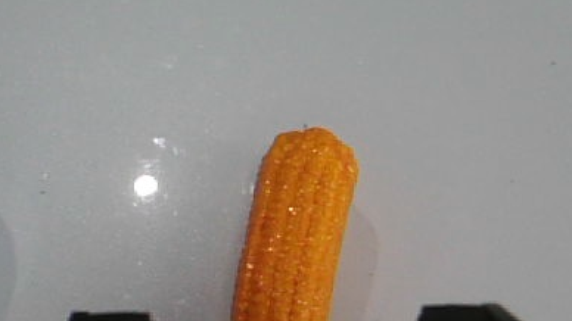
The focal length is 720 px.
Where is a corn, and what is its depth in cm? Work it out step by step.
Location: (308, 171)
Edges: (239, 269), (332, 288)
Apparent size = √((332 - 239)² + (288 - 269)²) = 95 px
Real size ≈ 4.1 cm
Distance from the camera = focal length · real size / apparent size = 720 · 4.1 / 95 = 31.1 cm
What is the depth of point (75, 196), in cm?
37.1
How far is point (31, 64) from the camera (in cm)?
42.0
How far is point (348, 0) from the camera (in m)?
0.438
